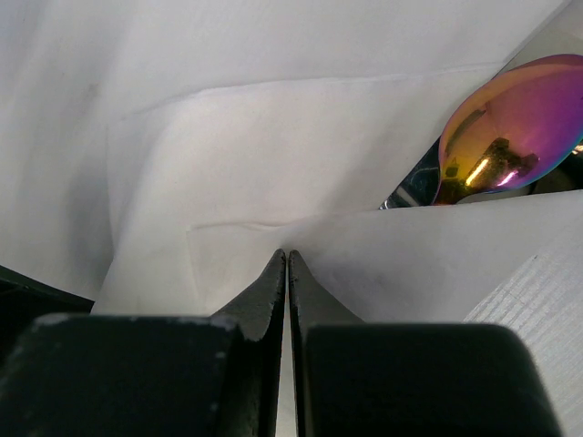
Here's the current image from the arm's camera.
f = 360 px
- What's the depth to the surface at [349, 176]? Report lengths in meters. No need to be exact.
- Roughly 0.14 meters.
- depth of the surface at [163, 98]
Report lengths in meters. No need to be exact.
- Roughly 0.17 meters.
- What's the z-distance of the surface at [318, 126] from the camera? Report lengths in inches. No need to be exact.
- Roughly 6 inches.
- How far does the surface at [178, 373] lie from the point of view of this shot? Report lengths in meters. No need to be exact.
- Roughly 0.03 meters.
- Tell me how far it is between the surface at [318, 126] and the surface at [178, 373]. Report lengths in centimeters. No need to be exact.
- Roughly 12 centimeters.
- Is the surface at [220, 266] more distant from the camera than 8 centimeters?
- Yep.
